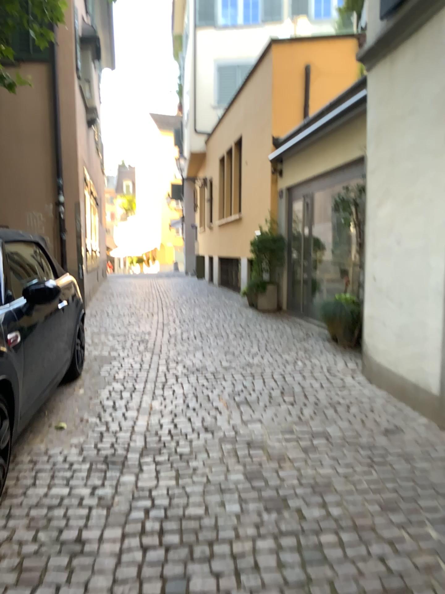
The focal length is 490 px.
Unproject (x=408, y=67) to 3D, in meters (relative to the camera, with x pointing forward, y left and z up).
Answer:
(3.68, -1.39, 1.67)

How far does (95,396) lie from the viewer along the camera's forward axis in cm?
419

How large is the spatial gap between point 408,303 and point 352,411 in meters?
0.92

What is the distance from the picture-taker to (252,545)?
212 cm

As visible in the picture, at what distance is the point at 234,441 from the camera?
324cm

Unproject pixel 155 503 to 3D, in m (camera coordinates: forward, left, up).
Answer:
(2.48, 0.34, -1.08)

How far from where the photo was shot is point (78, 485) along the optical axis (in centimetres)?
266

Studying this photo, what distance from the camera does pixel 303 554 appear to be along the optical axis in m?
2.04

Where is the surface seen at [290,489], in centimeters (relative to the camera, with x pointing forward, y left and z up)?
(257, -36, -104)

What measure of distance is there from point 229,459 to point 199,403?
3.56ft

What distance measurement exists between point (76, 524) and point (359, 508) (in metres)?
1.35

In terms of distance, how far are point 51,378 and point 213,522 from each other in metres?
2.00

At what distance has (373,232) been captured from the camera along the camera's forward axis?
4395mm

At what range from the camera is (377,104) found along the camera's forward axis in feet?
13.8

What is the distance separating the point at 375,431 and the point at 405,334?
87 centimetres

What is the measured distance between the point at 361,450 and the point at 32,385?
7.02 ft

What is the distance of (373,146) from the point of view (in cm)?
435

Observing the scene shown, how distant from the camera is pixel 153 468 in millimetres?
2875
